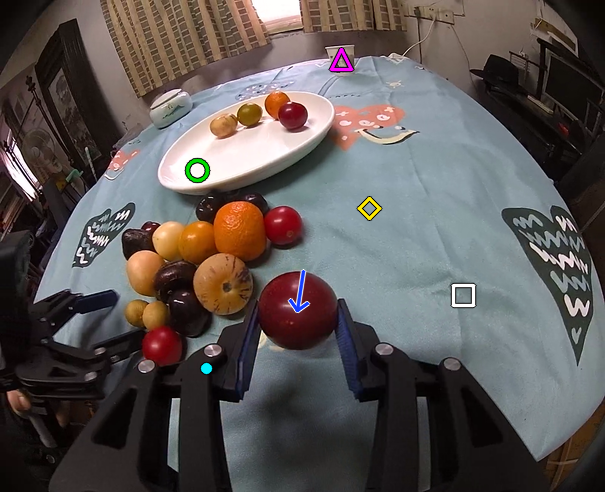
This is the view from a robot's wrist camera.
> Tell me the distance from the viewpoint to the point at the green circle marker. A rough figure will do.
29 cm
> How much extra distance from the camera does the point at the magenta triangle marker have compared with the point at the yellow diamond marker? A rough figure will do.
23 cm
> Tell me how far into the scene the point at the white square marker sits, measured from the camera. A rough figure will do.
12 cm
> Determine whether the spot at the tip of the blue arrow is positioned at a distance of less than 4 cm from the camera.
No
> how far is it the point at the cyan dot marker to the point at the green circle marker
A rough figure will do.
29 cm
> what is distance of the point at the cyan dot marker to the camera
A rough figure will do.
6 cm
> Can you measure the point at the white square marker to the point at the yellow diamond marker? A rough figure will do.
10 cm
